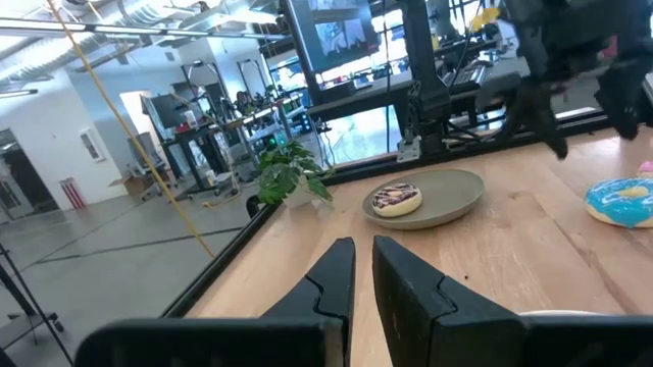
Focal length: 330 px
Say the depth of pixel <307, 221>. (in cm) 63.8
Depth to pixel <413, 170>, please. (in cm) 72.1
When you look at this photo, can you tell me which of the two, pixel <428, 85> or pixel <139, 220>, is positioned farther away from the camera that took it? pixel <139, 220>
